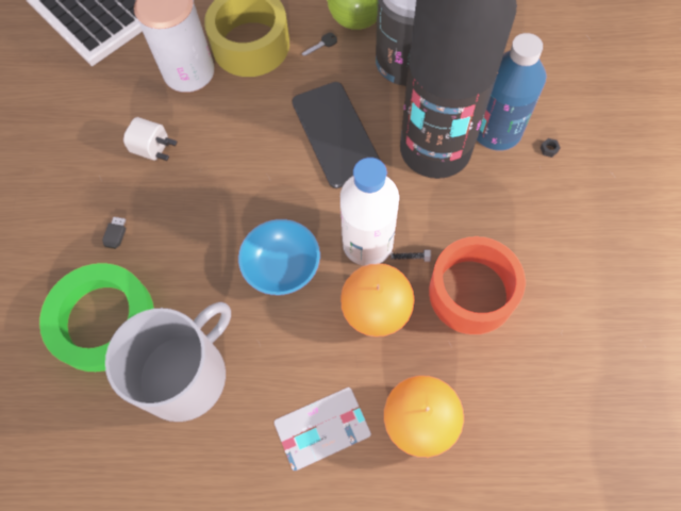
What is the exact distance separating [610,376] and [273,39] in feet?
1.790

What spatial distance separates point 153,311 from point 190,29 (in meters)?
0.335

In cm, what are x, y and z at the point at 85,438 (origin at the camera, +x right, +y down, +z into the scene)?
(-26.1, 18.7, 64.7)

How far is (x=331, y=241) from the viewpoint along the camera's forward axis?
72.4 centimetres

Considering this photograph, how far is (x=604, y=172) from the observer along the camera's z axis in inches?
29.43

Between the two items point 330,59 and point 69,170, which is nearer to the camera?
point 69,170

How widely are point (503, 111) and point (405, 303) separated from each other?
0.797 ft

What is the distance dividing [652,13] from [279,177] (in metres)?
0.543

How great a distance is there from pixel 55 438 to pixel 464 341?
436mm

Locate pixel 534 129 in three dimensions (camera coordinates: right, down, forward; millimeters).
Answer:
(238, -154, 773)

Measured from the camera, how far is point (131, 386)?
62.6 cm

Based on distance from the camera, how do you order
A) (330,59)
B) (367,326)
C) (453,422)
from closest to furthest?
(453,422) < (367,326) < (330,59)

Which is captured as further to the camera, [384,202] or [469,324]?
[469,324]

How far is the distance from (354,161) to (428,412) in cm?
31.6

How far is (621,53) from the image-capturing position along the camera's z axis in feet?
2.665

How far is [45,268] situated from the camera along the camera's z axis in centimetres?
72.0

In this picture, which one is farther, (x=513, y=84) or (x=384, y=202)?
(x=513, y=84)

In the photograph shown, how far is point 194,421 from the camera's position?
651 millimetres

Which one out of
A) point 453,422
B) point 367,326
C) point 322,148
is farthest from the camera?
point 322,148

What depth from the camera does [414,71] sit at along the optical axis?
0.610m

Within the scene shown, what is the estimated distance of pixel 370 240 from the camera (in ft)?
2.112

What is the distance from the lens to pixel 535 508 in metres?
0.611

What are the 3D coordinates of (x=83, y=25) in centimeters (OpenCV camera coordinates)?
(-33.9, -30.4, 83.4)
